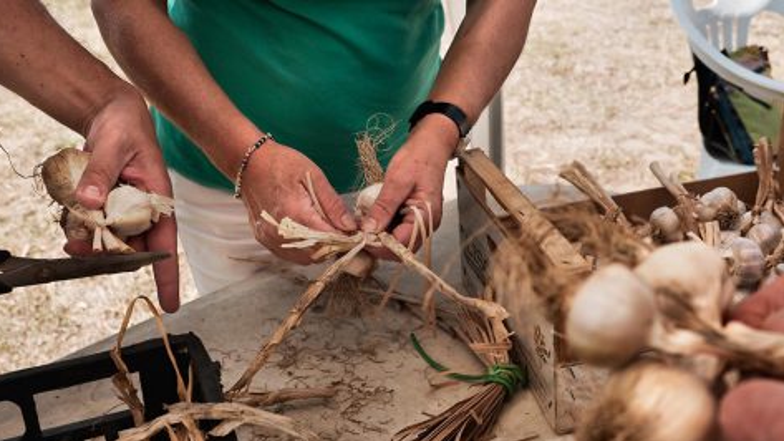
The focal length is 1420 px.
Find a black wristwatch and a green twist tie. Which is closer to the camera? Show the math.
Black wristwatch: at (441, 110), depth: about 121.3 cm
Green twist tie: at (489, 375), depth: about 109.7 cm
Depths: 109.7 < 121.3
Closer: green twist tie
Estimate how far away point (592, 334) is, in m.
0.726
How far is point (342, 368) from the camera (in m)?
1.158
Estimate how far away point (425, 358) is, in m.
1.143
